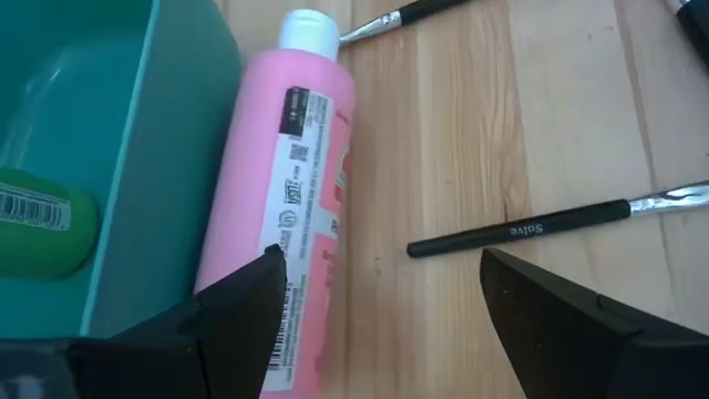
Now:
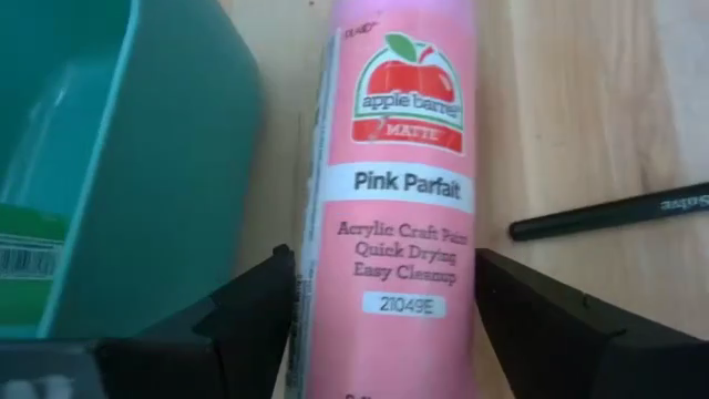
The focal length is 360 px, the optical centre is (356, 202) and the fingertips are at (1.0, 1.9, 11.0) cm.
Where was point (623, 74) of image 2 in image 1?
[495, 133]
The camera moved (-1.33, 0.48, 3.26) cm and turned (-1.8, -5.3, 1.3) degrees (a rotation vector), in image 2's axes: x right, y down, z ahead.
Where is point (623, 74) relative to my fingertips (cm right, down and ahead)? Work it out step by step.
Match in image 1: (495, 133)
Lens distortion: small
Without the rotation = (495, 133) rotated by (1.8, 5.3, -1.3) degrees = (534, 114)
Disparity in x = 534 - 623 = -89 px
Pixels from centre = 534 - 356 = 178 px
Depth = (focal length * move right - pixels from centre * move ahead) / disparity = (360 * (-1.33) - 178 * 3.26) / (-89) = (-478.8 - 580.28) / (-89) = -1059.08 / (-89) = 11.9 cm
Right of the camera = (x - centre x) * depth / focal length = (623 - 356) * 11.9 / 360 = 8.8 cm
Down from the camera = (y - centre y) * depth / focal length = (74 - 202) * 11.9 / 360 = -4.2 cm
From the fingertips = (right, down, depth) - fingertips = (8.8, -4.2, 11.9) - (1.0, 1.9, 11.0) = (7.8, -6.1, 0.9) cm
Would closing now pinch that exact spot? no
